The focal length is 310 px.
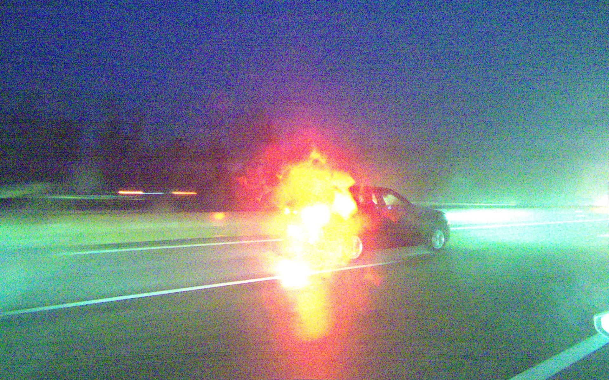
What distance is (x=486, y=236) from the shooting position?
11.1 m

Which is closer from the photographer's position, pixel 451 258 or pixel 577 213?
pixel 451 258

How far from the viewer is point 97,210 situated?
34.7ft

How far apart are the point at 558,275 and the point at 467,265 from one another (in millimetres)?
1501

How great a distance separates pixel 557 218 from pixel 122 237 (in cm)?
2368

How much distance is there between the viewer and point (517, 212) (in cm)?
1956

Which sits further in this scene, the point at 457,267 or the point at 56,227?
the point at 56,227

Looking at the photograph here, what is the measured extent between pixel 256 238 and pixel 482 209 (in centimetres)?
1628

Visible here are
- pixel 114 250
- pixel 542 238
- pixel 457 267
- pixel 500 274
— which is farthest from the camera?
pixel 542 238

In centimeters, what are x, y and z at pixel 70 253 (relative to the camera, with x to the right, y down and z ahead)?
(-574, 144, 758)

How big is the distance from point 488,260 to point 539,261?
1136mm

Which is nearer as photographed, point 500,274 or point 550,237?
point 500,274

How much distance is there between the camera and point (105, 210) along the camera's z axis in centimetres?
1068

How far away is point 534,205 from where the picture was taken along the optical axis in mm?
20599

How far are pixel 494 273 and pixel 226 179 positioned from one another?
528 centimetres

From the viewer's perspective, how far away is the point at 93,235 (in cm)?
843

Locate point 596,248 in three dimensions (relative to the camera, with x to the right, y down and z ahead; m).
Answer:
(8.25, 1.53, 8.89)

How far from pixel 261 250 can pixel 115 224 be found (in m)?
5.49

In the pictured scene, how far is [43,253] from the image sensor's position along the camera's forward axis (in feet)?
24.0

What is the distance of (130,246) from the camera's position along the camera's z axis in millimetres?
7911

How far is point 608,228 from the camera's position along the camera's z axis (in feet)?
44.6

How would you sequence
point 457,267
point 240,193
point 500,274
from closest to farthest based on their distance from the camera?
point 240,193 < point 500,274 < point 457,267

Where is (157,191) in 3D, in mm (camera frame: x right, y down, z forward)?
(-17359, -89, 36227)
